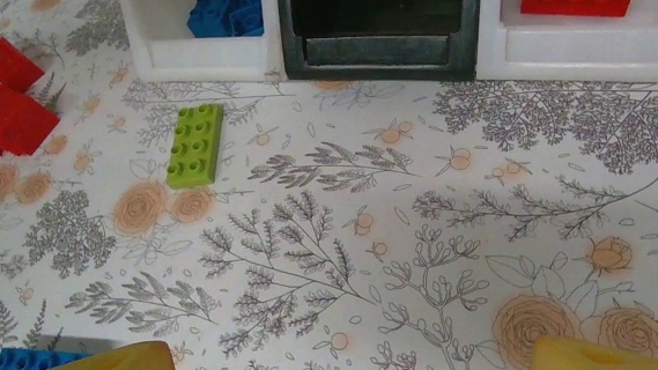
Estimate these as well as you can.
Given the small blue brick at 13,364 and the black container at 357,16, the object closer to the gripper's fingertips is the small blue brick.
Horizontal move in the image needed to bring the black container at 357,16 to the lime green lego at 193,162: left.
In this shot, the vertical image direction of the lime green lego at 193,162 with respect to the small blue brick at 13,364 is up.
